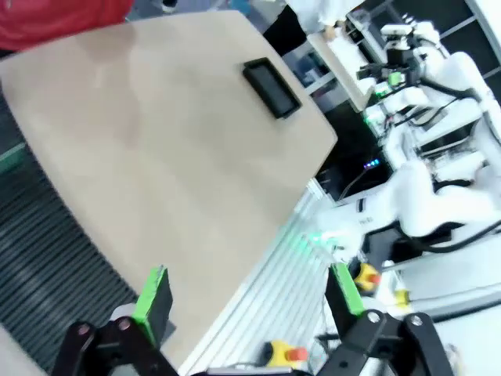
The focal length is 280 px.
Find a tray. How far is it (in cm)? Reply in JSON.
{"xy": [272, 87], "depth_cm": 79.4}
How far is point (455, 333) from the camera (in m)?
1.873
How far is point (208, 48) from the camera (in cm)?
67.8
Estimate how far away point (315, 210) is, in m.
0.962
